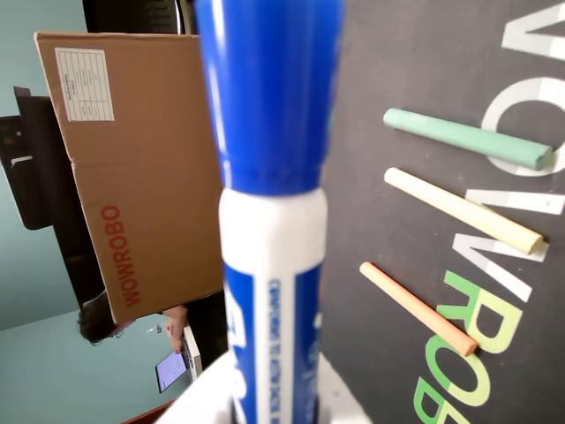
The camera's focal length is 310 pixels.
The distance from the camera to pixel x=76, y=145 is 0.374 m.
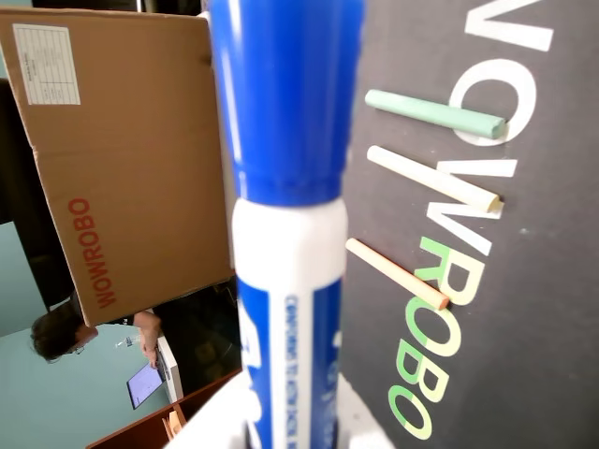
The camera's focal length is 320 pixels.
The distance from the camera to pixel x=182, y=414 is 1.561 m.
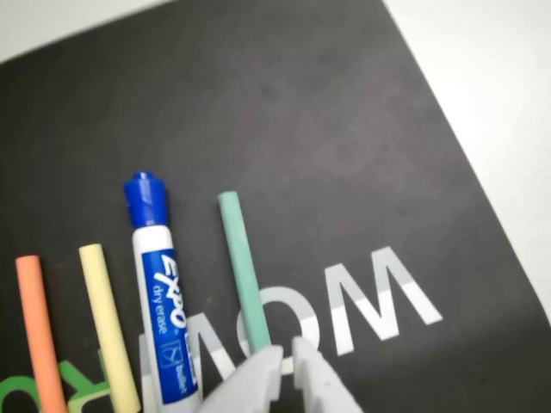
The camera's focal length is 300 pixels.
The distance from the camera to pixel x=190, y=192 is 0.153 m.
